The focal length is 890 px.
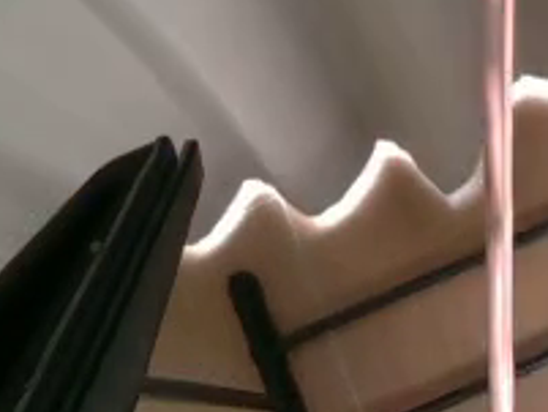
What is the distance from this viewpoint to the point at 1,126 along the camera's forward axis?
88.6 cm

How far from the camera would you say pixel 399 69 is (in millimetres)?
833

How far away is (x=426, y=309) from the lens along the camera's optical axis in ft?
4.10

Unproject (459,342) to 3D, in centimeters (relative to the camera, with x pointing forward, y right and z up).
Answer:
(122.2, 25.6, -18.7)

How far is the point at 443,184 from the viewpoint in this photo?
3.991 feet

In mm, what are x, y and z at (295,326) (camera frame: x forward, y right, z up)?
(1298, 35, -168)

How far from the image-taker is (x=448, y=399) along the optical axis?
3.942 ft

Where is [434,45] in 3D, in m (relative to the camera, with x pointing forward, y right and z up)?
(0.860, 0.157, 0.158)

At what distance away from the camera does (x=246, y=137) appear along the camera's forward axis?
1010mm

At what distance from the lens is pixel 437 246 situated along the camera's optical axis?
1267 mm

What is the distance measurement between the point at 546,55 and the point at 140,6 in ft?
2.06

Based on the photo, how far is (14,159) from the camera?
0.96 metres

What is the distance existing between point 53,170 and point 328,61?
30.5 cm

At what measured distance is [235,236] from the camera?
136.4 centimetres
